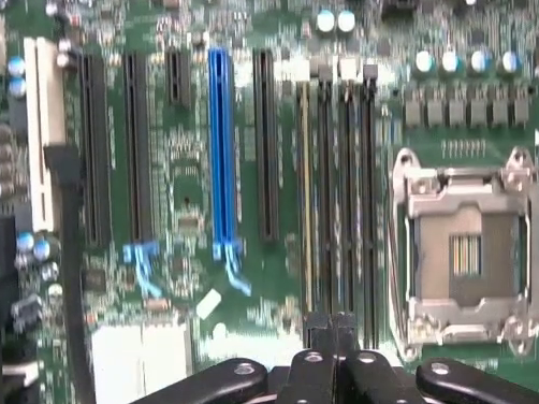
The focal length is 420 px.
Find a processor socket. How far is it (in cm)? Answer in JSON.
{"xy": [465, 244], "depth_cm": 20.5}
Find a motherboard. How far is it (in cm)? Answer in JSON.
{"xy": [324, 131], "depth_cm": 20.3}
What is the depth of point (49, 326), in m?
0.207
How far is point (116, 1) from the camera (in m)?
0.201
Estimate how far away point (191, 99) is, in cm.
20.3
